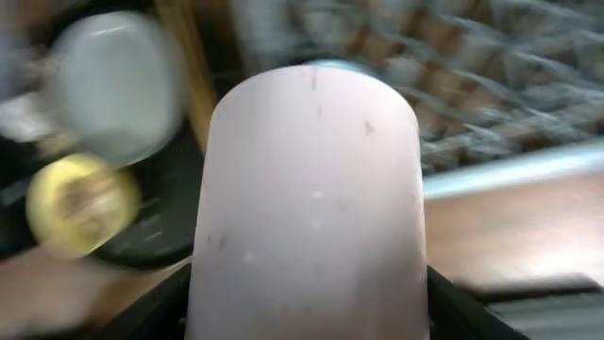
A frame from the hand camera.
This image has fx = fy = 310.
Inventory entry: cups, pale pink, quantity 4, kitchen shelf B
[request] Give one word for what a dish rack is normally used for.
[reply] Drying
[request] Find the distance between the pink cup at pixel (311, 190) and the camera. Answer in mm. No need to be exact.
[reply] About 62 millimetres.
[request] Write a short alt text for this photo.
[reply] Pale pink cup close up, blurry background
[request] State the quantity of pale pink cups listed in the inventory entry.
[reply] 4 cups
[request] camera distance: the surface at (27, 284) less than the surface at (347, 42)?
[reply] No.
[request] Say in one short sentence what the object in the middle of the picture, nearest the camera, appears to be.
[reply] It appears to be a pale pink cup.
